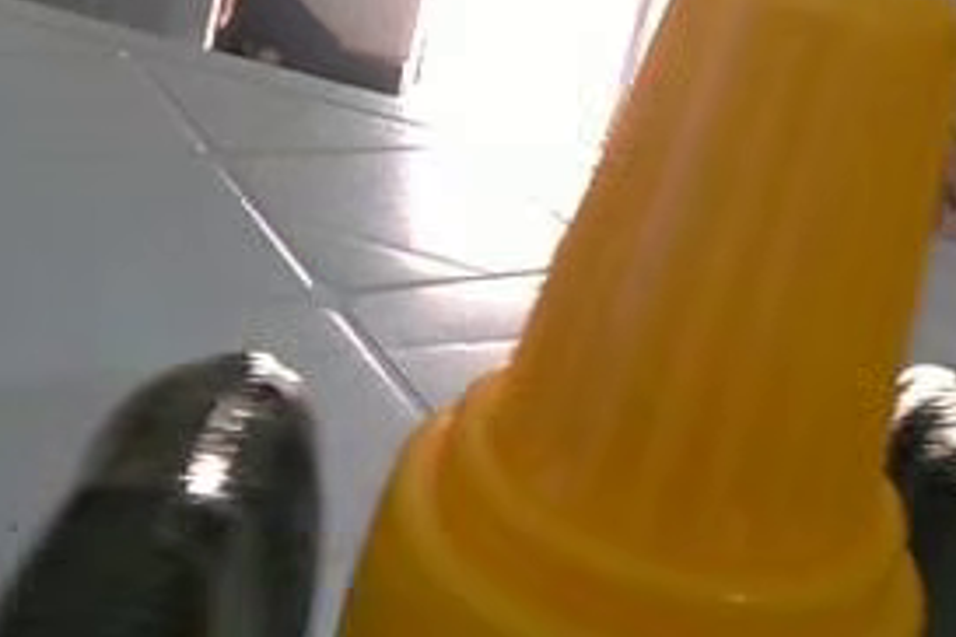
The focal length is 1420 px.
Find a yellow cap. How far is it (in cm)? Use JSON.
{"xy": [660, 540], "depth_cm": 6.5}
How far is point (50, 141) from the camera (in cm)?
46.3
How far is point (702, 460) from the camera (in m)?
0.07
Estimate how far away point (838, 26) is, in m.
0.06
